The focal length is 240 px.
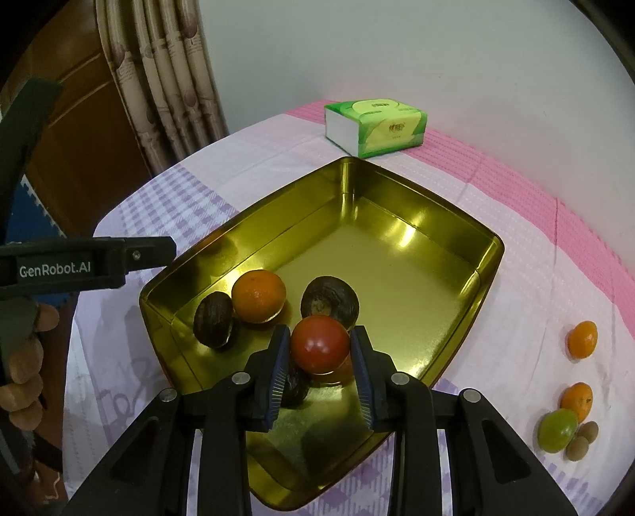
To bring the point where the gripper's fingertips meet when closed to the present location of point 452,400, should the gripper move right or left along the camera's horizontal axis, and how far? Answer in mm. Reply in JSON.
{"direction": "right", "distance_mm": 45}

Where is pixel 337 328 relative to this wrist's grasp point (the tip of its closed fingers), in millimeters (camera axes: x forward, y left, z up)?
(-16, -8, 8)

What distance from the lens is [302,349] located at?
10.7 centimetres

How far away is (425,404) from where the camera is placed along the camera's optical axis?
0.062 m

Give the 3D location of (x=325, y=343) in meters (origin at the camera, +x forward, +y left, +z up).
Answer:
(0.107, -0.003, -0.034)

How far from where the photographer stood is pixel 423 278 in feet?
0.634

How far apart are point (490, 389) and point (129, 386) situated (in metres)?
0.293

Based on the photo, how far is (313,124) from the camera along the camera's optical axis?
1.334 ft

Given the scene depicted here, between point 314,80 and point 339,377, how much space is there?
0.661 m

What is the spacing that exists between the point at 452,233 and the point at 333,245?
4.28 inches

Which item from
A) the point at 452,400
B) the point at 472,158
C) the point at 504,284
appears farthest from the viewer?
the point at 472,158

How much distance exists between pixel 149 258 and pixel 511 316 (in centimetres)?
27.4

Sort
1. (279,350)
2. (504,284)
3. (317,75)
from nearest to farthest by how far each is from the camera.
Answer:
(279,350), (504,284), (317,75)

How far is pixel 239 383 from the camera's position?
0.072 m

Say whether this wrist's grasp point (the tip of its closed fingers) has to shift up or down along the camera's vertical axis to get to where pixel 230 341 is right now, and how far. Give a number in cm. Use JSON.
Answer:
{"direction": "down", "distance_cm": 2.0}

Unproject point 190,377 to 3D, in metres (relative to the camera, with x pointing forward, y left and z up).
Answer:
(0.144, 0.090, -0.077)

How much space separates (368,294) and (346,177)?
0.127 metres

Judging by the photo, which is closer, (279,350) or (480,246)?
(279,350)

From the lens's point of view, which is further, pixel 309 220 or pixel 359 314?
pixel 309 220

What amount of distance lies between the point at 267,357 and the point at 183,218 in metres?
0.247

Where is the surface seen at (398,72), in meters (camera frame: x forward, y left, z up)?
(0.349, -0.159, 0.384)

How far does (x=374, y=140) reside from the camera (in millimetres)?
293

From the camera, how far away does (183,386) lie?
0.118 meters

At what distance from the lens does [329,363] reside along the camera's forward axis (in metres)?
0.104

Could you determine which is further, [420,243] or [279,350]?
[420,243]

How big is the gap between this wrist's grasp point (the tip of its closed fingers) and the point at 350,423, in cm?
6.7

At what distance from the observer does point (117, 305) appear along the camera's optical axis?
197 mm
